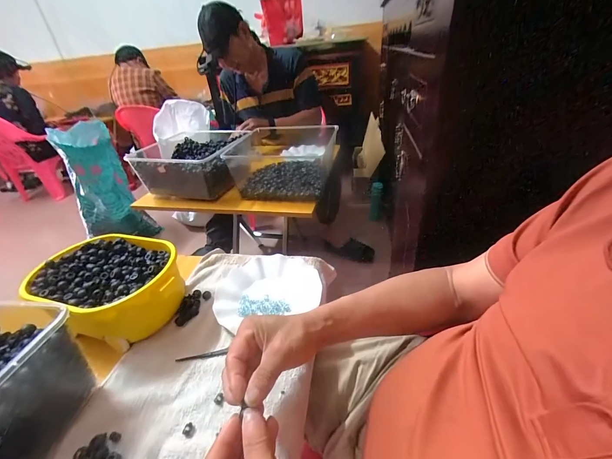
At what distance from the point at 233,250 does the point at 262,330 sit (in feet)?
2.884

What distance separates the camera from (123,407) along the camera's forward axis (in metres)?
0.358

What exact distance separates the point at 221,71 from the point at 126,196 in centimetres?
76.9

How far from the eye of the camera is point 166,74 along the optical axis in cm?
227.5

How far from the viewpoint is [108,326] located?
0.399 m

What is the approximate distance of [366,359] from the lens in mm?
430

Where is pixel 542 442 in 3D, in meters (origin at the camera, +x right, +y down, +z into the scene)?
(0.154, 0.139, 0.182)

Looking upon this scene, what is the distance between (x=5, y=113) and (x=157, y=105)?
120.5 cm

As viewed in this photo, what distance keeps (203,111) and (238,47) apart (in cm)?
54.1

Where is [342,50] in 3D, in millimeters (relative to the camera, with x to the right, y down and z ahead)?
(187, -924, 1438)

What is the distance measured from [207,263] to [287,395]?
13.08 inches

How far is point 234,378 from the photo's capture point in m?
0.282

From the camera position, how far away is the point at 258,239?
4.736ft

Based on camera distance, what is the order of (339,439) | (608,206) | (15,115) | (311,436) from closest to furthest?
(608,206) → (339,439) → (311,436) → (15,115)

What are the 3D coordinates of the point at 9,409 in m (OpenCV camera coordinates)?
(-0.299, 0.181, 0.279)

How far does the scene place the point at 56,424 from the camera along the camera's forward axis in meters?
0.321

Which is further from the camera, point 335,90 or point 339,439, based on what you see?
point 335,90

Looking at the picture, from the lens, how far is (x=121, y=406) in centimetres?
35.9

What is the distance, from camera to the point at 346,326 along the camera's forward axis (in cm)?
35.9

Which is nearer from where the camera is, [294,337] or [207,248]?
[294,337]

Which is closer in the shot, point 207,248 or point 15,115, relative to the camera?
point 207,248

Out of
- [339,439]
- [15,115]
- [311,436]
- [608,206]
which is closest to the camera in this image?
[608,206]

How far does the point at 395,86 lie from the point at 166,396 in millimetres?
1318
